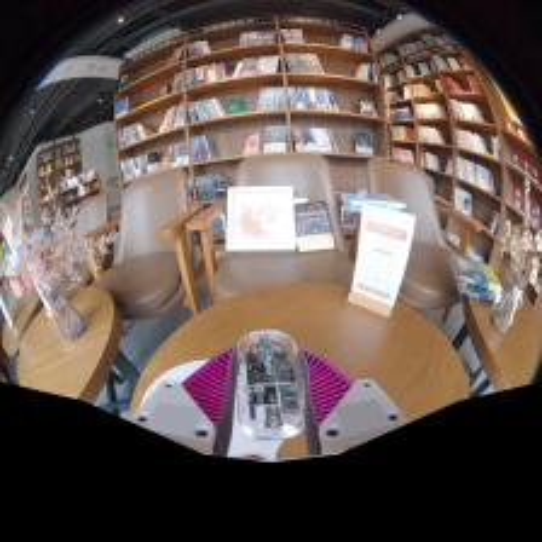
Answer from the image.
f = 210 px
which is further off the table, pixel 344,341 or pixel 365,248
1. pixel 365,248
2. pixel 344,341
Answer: 1
